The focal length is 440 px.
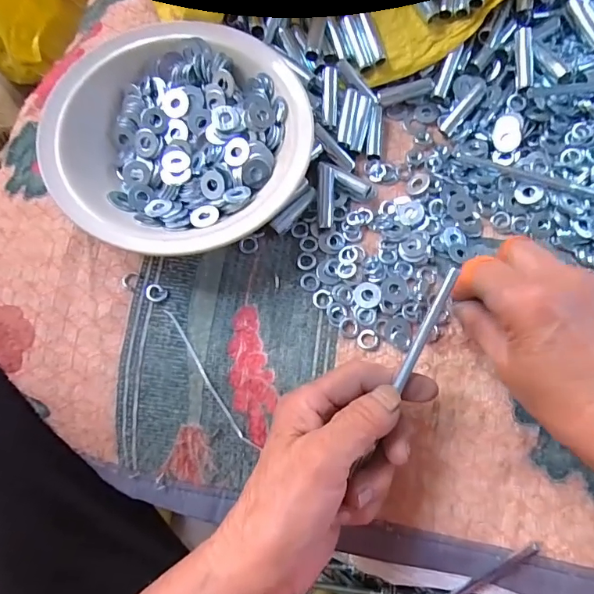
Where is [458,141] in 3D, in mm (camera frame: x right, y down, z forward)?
(122, -117, 330)

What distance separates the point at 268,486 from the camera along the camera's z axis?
0.21 metres

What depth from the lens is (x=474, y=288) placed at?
24.6 cm

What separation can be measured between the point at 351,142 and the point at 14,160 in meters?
0.27

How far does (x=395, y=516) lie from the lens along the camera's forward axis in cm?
28.2

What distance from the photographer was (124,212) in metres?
0.29

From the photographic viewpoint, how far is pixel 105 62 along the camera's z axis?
29.1 centimetres

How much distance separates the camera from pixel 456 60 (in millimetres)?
327

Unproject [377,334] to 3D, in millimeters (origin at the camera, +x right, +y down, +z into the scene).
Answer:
(53, 25, 292)

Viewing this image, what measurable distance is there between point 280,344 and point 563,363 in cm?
16.0

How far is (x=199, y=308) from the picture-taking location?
11.77 inches

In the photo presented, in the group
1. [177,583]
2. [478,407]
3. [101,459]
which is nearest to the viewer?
[177,583]

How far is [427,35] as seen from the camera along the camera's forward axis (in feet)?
1.06

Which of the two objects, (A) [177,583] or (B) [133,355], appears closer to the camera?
(A) [177,583]

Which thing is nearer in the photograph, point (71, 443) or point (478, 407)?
point (478, 407)

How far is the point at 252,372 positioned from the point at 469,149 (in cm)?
22.7

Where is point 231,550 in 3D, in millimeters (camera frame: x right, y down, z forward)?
(-30, 117, 202)

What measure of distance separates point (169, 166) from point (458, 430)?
255 millimetres

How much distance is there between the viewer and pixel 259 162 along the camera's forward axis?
29.3cm

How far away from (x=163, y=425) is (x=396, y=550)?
0.564 feet

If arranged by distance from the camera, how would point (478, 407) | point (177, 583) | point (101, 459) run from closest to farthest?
point (177, 583) < point (478, 407) < point (101, 459)

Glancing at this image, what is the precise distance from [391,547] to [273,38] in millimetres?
365

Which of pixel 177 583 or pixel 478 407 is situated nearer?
pixel 177 583
